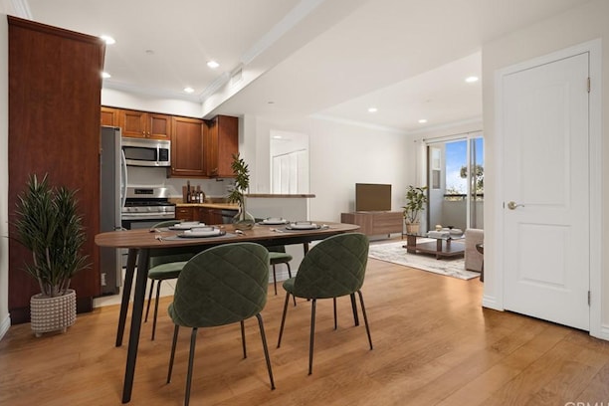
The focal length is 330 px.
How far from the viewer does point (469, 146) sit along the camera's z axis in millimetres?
7203

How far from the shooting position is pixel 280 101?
15.2 ft

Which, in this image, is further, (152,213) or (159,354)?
(152,213)

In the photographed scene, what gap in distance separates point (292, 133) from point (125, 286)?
4.97 metres

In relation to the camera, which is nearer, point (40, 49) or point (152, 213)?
point (40, 49)

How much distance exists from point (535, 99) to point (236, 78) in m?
3.23

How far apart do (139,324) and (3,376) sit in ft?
3.00

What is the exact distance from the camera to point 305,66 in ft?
11.1

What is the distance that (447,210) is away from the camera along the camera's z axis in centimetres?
808

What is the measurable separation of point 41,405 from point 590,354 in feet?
10.0

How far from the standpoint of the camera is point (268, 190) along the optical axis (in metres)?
5.57

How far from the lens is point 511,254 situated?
2.74 metres

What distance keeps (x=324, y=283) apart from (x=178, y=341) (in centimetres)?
113

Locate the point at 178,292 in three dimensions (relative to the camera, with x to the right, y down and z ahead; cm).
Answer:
(-56, 40, 145)

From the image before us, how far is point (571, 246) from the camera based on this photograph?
7.92 feet

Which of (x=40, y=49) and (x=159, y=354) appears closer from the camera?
(x=159, y=354)

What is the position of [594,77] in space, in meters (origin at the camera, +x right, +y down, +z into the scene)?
(2.00, -0.87, 2.28)

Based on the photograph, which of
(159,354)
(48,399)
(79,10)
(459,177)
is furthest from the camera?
(459,177)

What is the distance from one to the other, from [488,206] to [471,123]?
4978mm

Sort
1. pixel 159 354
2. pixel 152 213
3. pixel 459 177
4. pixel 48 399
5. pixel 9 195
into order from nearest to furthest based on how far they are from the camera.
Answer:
pixel 48 399 → pixel 159 354 → pixel 9 195 → pixel 152 213 → pixel 459 177

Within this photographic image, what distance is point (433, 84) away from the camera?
4.89m

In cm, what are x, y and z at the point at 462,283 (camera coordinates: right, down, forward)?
(180, 92, 375)

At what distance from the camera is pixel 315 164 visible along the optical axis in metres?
6.87
